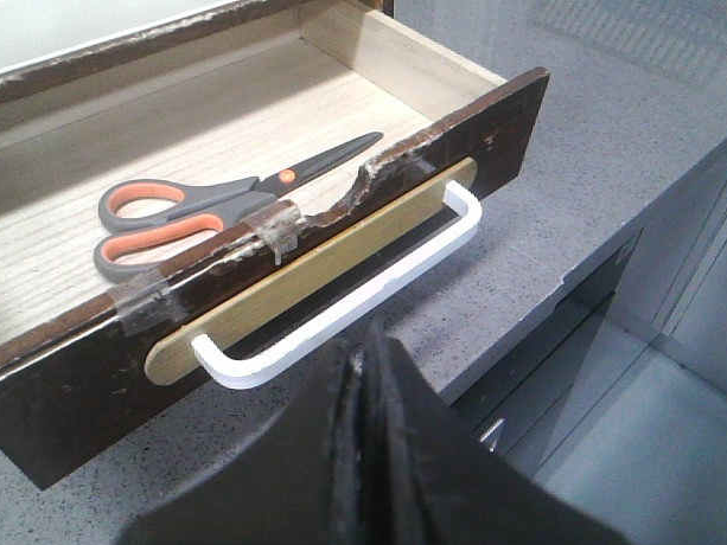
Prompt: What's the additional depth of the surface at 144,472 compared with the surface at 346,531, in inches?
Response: 11.7 inches.

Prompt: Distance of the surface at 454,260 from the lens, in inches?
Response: 18.7 inches.

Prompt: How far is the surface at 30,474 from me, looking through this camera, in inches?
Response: 9.0 inches.

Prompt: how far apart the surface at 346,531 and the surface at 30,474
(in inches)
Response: 8.4 inches.

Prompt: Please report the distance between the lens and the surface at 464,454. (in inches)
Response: 2.8 inches.

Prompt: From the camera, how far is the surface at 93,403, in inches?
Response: 9.0 inches.

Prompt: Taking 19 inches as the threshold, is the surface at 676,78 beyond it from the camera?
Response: Yes.

